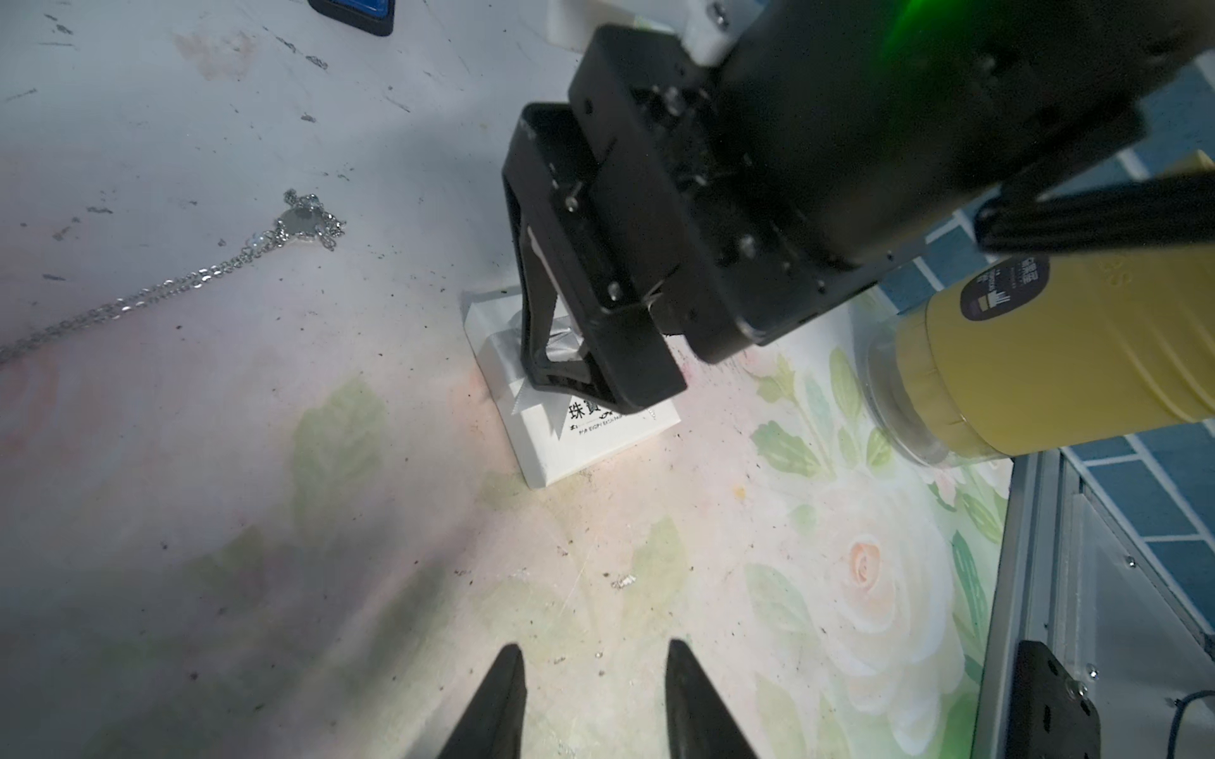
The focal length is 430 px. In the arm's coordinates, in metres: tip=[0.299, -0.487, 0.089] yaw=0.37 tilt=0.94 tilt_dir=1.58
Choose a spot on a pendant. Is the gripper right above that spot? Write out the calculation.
Pendant: at (305, 224)
Where the gripper would land: (510, 626)
Offset right in the picture ≈ -0.091 m
Offset up in the picture ≈ 0.134 m
Picture right, in the arm's axes = (cos(yaw), sin(yaw)) = (cos(0.37), sin(0.37)) = (0.932, 0.362)
Picture up, in the arm's axes = (-sin(yaw), cos(yaw)) = (-0.362, 0.932)
Move = offset right · picture right + offset up · picture up = -0.091 · (0.932, 0.362) + 0.134 · (-0.362, 0.932) = (-0.133, 0.092) m
Target = tip + move = (0.299, -0.487) + (-0.133, 0.092) = (0.166, -0.395) m
Distance to move = √((-0.133)² + 0.092²) = 0.162 m
Lined up (within 0.02 m)? 0.162 ≥ 0.02, so no
